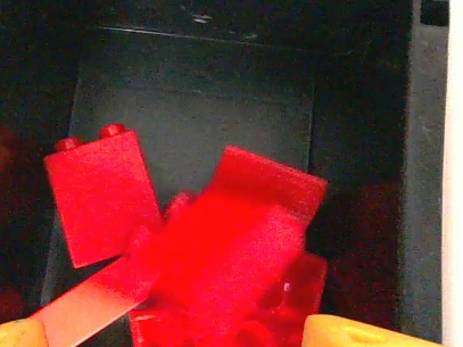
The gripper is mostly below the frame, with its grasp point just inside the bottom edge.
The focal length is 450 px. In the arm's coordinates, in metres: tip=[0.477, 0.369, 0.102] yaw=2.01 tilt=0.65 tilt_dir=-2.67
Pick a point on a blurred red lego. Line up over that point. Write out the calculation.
Blurred red lego: pixel (241, 249)
Spot straight below the gripper: (178, 320)
Gap right in the picture ≈ 0.018 m
Gap up in the picture ≈ 0.019 m
Picture right, in the arm's axes = (cos(yaw), sin(yaw)) = (cos(2.01), sin(2.01)) = (-0.425, 0.905)
Picture up, in the arm's axes = (-sin(yaw), cos(yaw)) = (-0.905, -0.425)
Move = gap right * picture right + gap up * picture up = 0.018 * (-0.425, 0.905) + 0.019 * (-0.905, -0.425) = (-0.025, 0.008) m
Target = tip + move = (0.477, 0.369) + (-0.025, 0.008) = (0.452, 0.377) m
Distance to move = sqrt((-0.025)^2 + 0.008^2) = 0.026 m
Lined up already (within 0.02 m)? 0.026 >= 0.02, so no
